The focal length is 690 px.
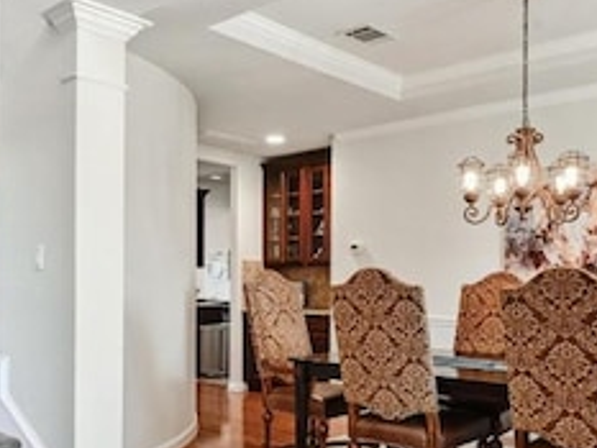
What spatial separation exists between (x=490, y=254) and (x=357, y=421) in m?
2.49

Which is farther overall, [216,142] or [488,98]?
[216,142]

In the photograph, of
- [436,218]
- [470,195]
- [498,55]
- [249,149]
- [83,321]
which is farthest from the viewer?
[249,149]

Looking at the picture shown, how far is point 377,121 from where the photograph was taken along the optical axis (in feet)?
20.4

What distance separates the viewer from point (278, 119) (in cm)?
604

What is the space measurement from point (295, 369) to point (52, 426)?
145cm

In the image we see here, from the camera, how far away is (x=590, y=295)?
2.68 m

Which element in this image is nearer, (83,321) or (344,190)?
(83,321)

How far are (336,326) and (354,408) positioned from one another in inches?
17.5

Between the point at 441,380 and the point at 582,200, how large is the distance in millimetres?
2323

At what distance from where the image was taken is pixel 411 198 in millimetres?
6143

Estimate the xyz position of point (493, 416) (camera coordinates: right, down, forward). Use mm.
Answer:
(1052, 1060, 3759)

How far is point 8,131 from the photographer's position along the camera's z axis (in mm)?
3549

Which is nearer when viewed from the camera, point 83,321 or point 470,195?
point 83,321

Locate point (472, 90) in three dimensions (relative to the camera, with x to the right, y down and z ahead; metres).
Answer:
(1.28, -0.97, 5.36)

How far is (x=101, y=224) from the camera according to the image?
3148 mm

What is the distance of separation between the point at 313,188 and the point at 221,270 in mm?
2742

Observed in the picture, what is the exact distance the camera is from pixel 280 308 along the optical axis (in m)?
4.54

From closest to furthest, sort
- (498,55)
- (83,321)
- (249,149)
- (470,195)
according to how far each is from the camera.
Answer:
(83,321) < (470,195) < (498,55) < (249,149)

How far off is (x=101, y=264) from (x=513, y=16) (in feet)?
9.23

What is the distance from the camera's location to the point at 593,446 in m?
2.74

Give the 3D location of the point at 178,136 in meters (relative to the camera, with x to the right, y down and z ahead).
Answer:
(-0.85, -0.59, 4.85)

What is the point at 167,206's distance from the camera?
15.3ft
